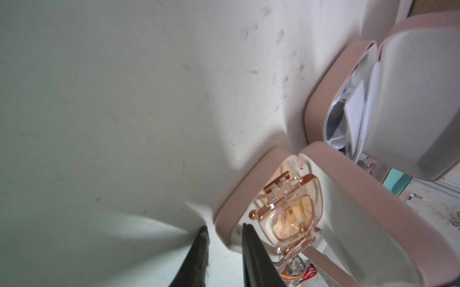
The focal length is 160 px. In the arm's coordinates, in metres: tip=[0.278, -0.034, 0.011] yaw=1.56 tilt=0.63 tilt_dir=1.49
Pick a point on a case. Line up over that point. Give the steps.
Case: at (411, 250)
Going straight down, the gripper lands at: (227, 232)
Error right in the image ≈ 0.046 m
Error up in the image ≈ 0.022 m (measured in the arm's xy plane; from this camera angle, the point appears below the landing spot)
Image right, in the arm's axes = (cos(yaw), sin(yaw)) = (cos(1.56), sin(1.56)) = (0.011, 1.000)
Image up, in the arm's axes = (-sin(yaw), cos(yaw)) = (-1.000, 0.011)
Move = error right × image right + error up × image up = 0.046 × (0.011, 1.000) + 0.022 × (-1.000, 0.011) = (-0.021, 0.046) m
Target = tip + move = (0.278, -0.034) + (-0.021, 0.046) = (0.257, 0.012) m
Length of the move = √((-0.021)² + 0.046²) = 0.051 m
Lined up to begin with (within 0.02 m)? 0.051 ≥ 0.02, so no
